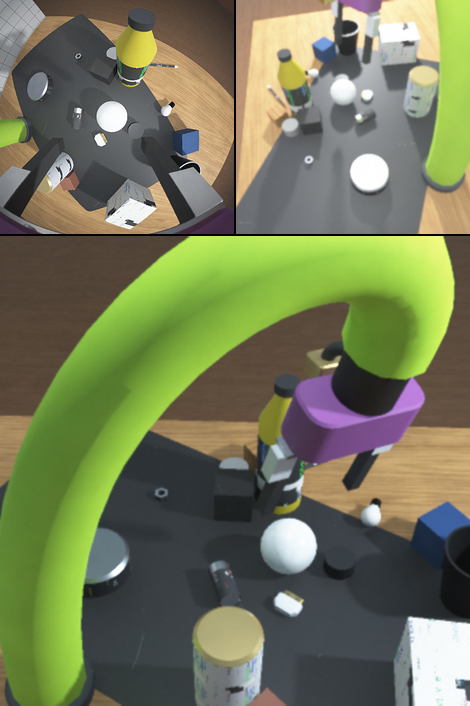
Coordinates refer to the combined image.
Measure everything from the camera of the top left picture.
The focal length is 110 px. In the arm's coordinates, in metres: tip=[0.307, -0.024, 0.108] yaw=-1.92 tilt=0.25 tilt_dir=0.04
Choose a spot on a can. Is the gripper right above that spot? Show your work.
Can: pixel (56, 173)
Spot straight below the gripper: (110, 131)
Gap right in the picture: about -0.112 m
Gap up in the picture: about -0.085 m
Picture right, in the arm's axes = (cos(yaw), sin(yaw)) = (cos(-1.92), sin(-1.92)) = (-0.342, -0.940)
Picture up, in the arm's axes = (-sin(yaw), cos(yaw)) = (0.940, -0.342)
Move = gap right * picture right + gap up * picture up = -0.112 * (-0.342, -0.940) + (-0.085) * (0.940, -0.342) = (-0.042, 0.134) m
New position = tip + move = (0.307, -0.024) + (-0.042, 0.134) = (0.265, 0.110) m
Distance to move = sqrt((-0.042)^2 + 0.134^2) = 0.140 m
Lined up (within 0.02 m)? 0.140 >= 0.02, so no
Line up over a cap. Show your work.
Cap: pixel (135, 130)
Spot straight below the gripper: (110, 131)
Gap right in the picture: about 0.057 m
Gap up in the picture: about -0.001 m
Picture right, in the arm's axes = (cos(yaw), sin(yaw)) = (cos(-1.92), sin(-1.92)) = (-0.342, -0.940)
Picture up, in the arm's axes = (-sin(yaw), cos(yaw)) = (0.940, -0.342)
Move = gap right * picture right + gap up * picture up = 0.057 * (-0.342, -0.940) + (-0.001) * (0.940, -0.342) = (-0.020, -0.053) m
New position = tip + move = (0.307, -0.024) + (-0.020, -0.053) = (0.287, -0.077) m
Distance to move = sqrt((-0.020)^2 + (-0.053)^2) = 0.057 m
Lined up before moving (within 0.02 m)? 0.057 >= 0.02, so no
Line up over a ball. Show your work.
Ball: pixel (111, 116)
Spot straight below the gripper: (110, 131)
Gap right in the picture: about 0.005 m
Gap up in the picture: about 0.032 m
Picture right, in the arm's axes = (cos(yaw), sin(yaw)) = (cos(-1.92), sin(-1.92)) = (-0.342, -0.940)
Picture up, in the arm's axes = (-sin(yaw), cos(yaw)) = (0.940, -0.342)
Move = gap right * picture right + gap up * picture up = 0.005 * (-0.342, -0.940) + 0.032 * (0.940, -0.342) = (0.028, -0.016) m
New position = tip + move = (0.307, -0.024) + (0.028, -0.016) = (0.335, -0.040) m
Distance to move = sqrt(0.028^2 + (-0.016)^2) = 0.032 m
Lined up before moving (within 0.02 m)? 0.032 >= 0.02, so no
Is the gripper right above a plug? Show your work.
Plug: pixel (101, 139)
Spot straight below the gripper: (110, 131)
Gap right in the picture: about -0.025 m
Gap up in the picture: about -0.024 m
Picture right, in the arm's axes = (cos(yaw), sin(yaw)) = (cos(-1.92), sin(-1.92)) = (-0.342, -0.940)
Picture up, in the arm's axes = (-sin(yaw), cos(yaw)) = (0.940, -0.342)
Move = gap right * picture right + gap up * picture up = -0.025 * (-0.342, -0.940) + (-0.024) * (0.940, -0.342) = (-0.014, 0.032) m
New position = tip + move = (0.307, -0.024) + (-0.014, 0.032) = (0.293, 0.008) m
Distance to move = sqrt((-0.014)^2 + 0.032^2) = 0.035 m
Lined up (within 0.02 m)? 0.035 >= 0.02, so no
